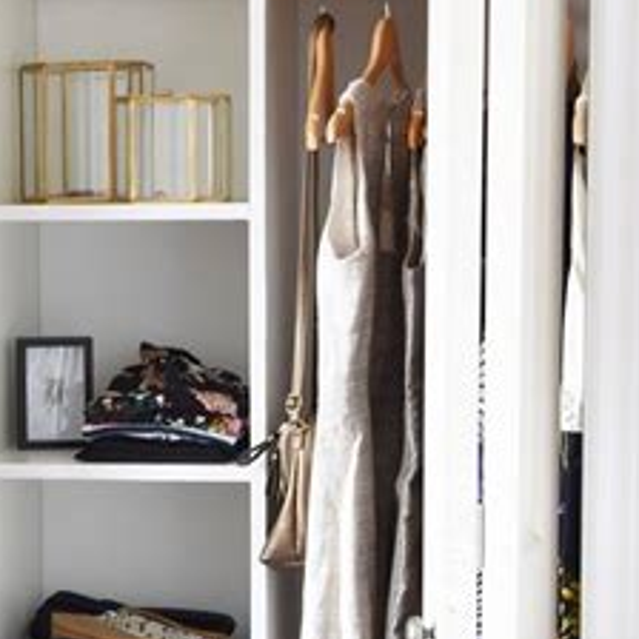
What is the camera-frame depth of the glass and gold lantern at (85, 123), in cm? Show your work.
Edges: (85, 59), (85, 201)
Real size across the view: about 21.4 cm
Apparent size = 201 - 59 = 142 px
Focal length: about 2270 px
Depth = focal length * real size / apparent size = 2270 * 21.4 / 142 = 342.1 cm
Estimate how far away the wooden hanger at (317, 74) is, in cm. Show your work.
Edges: (325, 11), (316, 153)
Real size across the view: about 20.0 cm
Apparent size = sqrt((325 - 316)^2 + (153 - 11)^2) = 142 px
Depth = focal length * real size / apparent size = 2270 * 20.0 / 142 = 319.7 cm
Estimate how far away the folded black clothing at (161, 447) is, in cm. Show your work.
Edges: (79, 446), (247, 450)
Real size across the view: about 24.4 cm
Apparent size = sqrt((247 - 79)^2 + (450 - 446)^2) = 168 px
Depth = focal length * real size / apparent size = 2270 * 24.4 / 168 = 329.7 cm
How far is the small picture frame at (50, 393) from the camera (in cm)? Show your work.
Edges: (55, 337), (55, 450)
Real size across the view: about 17.3 cm
Apparent size = 450 - 337 = 113 px
Depth = focal length * real size / apparent size = 2270 * 17.3 / 113 = 347.5 cm
